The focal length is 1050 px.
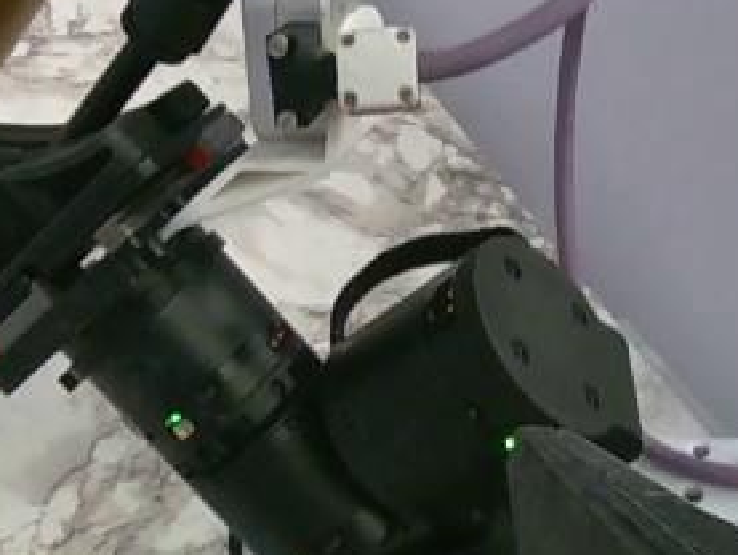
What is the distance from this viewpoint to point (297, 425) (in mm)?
297

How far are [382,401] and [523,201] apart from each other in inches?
25.95

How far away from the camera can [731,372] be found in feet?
2.873

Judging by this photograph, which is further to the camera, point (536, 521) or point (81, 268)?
point (81, 268)

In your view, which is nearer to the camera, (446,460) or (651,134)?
(446,460)

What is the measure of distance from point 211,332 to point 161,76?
1.477 ft

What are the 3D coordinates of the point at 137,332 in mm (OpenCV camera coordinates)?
(-65, 15, 287)

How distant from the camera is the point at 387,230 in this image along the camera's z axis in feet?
2.509

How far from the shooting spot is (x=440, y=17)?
92.2 centimetres

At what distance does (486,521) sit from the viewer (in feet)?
0.980

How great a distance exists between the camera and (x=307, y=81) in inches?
10.06

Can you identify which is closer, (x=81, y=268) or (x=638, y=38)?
(x=81, y=268)

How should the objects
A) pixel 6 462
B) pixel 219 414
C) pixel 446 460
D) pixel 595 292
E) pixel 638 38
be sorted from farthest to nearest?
pixel 595 292 → pixel 638 38 → pixel 6 462 → pixel 219 414 → pixel 446 460

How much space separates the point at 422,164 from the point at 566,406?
592mm

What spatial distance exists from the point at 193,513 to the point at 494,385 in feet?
1.051

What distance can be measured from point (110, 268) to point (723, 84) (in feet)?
2.138

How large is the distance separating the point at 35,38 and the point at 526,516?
1.957ft

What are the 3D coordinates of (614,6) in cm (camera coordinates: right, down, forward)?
(18.8, -20.9, 84.0)

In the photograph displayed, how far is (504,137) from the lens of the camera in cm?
91.5

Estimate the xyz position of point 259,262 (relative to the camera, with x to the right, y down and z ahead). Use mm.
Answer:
(-71, -9, 665)

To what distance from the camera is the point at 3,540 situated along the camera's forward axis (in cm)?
46.2

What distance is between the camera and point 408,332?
26.8 cm

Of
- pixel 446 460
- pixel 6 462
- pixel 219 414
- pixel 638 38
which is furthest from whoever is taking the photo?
pixel 638 38
